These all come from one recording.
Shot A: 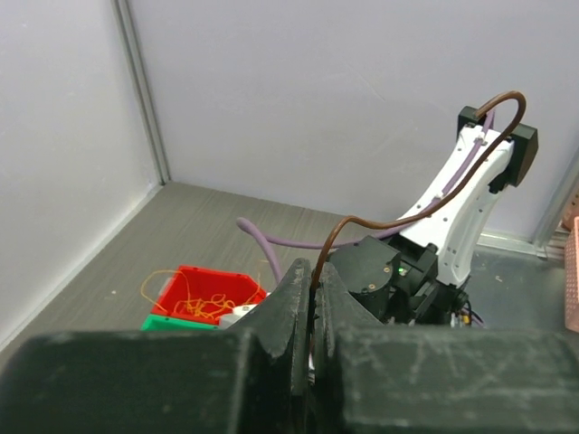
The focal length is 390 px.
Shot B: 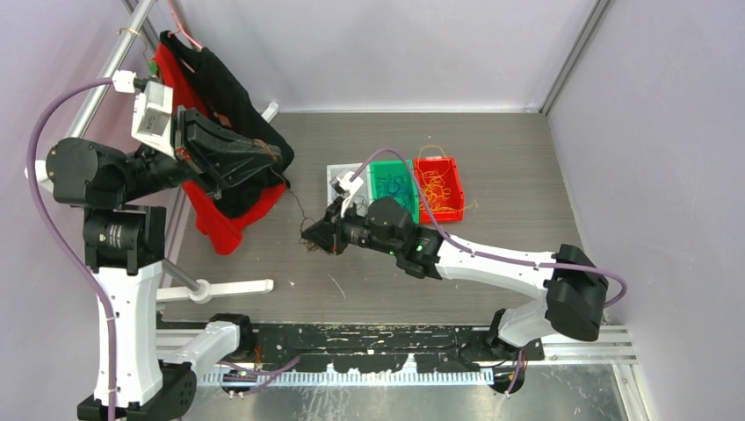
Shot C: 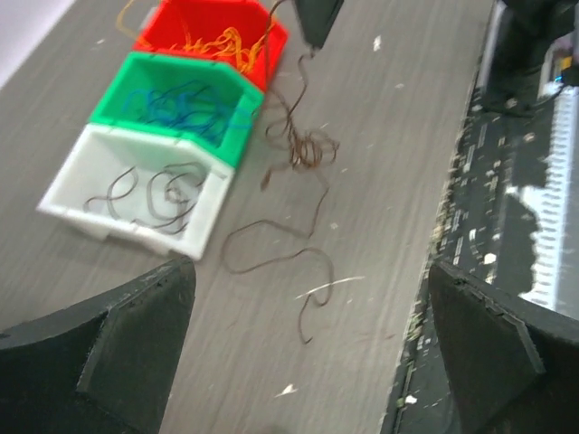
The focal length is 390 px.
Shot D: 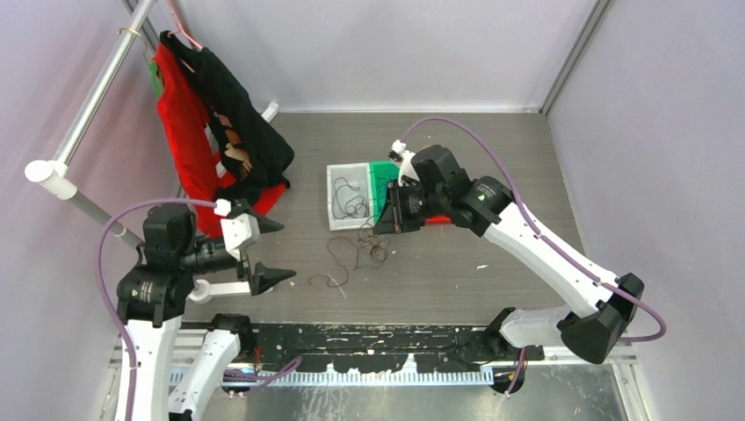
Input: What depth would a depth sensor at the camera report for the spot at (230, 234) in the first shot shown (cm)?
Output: Relative to the camera, the spot at (230, 234) in the first shot shown sits at a depth of 97.5 centimetres.
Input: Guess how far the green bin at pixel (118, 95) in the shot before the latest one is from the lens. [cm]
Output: The camera's distance to the green bin at pixel (118, 95) in the shot before the latest one comes out to 51.5 centimetres.
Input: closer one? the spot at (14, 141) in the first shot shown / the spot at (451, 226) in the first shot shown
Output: Of the spot at (14, 141) in the first shot shown and the spot at (451, 226) in the first shot shown, the one in front from the camera's view is the spot at (451, 226) in the first shot shown.
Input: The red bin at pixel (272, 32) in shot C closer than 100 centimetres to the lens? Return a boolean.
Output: true
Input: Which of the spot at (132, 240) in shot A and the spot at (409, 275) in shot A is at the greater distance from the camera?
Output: Of the spot at (132, 240) in shot A and the spot at (409, 275) in shot A, the more distant from the viewpoint is the spot at (132, 240) in shot A.
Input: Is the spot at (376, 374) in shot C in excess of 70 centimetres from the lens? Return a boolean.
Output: false
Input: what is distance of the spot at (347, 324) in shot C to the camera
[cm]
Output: The scene depth at the spot at (347, 324) in shot C is 42.4 centimetres.
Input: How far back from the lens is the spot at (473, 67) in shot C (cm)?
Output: The depth of the spot at (473, 67) in shot C is 54.4 centimetres.
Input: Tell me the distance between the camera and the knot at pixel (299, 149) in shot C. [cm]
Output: The knot at pixel (299, 149) in shot C appears at a camera distance of 52.5 centimetres.
